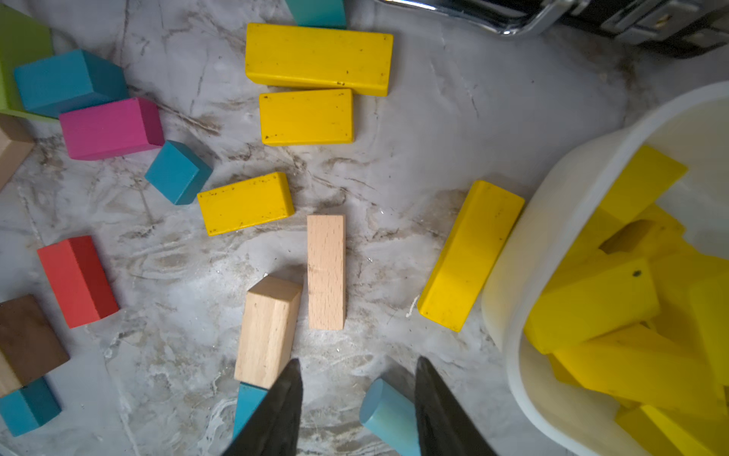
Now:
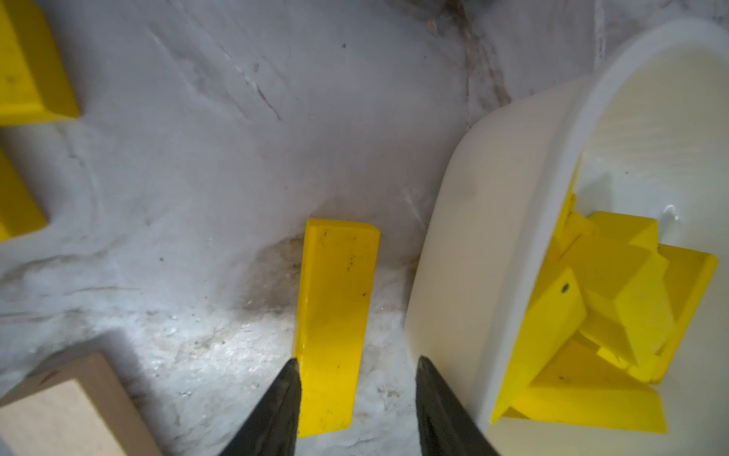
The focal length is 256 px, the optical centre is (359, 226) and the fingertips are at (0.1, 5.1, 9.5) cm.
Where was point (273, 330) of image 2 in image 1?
[428, 245]
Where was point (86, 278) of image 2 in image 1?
[355, 173]
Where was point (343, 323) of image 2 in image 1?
[479, 253]
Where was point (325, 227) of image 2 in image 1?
[490, 184]
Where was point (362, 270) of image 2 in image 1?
[504, 221]
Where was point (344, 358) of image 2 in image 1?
[473, 278]
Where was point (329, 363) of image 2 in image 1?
[461, 277]
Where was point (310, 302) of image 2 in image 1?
[461, 232]
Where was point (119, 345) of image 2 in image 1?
[353, 215]
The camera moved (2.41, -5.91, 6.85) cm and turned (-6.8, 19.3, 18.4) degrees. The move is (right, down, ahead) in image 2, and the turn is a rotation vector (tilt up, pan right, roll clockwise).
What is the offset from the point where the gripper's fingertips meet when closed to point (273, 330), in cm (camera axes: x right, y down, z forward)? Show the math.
Match in image 1: (428, 245)
Lens distortion: small
Without the rotation = (428, 245) rotated by (6.8, -19.3, -18.4) degrees = (339, 206)
Disparity in y = 206 - 330 = -124 px
Pixels from centre = 206 - 226 = -20 px
Depth = (focal length * move down - pixels from centre * move ahead) / disparity = (256 * (-5.91) - (-20) * 6.85) / (-124) = (-1512.96 - (-137)) / (-124) = -1375.96 / (-124) = 11.1 cm
Right of the camera ~ -3.7 cm
Down from the camera ~ 4.2 cm
From the fingertips = (right, down, depth) - fingertips = (-3.7, 4.2, 11.1) - (0.1, 5.1, 9.5) = (-3.8, -0.9, 1.6) cm
Is that point where the fingertips would close? no
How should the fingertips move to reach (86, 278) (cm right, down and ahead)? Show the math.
Match in image 1: (355, 173)
Lens distortion: small
Without the rotation = (355, 173) rotated by (6.8, -19.3, -18.4) degrees = (240, 154)
Disparity in x = 240 - 86 = 154 px
Pixels from centre = 240 - 359 = -119 px
Depth = (focal length * move right - pixels from centre * move ahead) / disparity = (256 * 2.41 - (-119) * 6.85) / 154 = (616.96 - (-815.15)) / 154 = 1432.11 / 154 = 9.3 cm
Right of the camera = (x - centre x) * depth / focal length = (86 - 359) * 9.3 / 256 = -9.9 cm
Down from the camera = (y - centre y) * depth / focal length = (278 - 226) * 9.3 / 256 = 1.9 cm
From the fingertips = (right, down, depth) - fingertips = (-9.9, 1.9, 9.3) - (0.1, 5.1, 9.5) = (-10.0, -3.2, -0.2) cm
Is that point where the fingertips would close? no
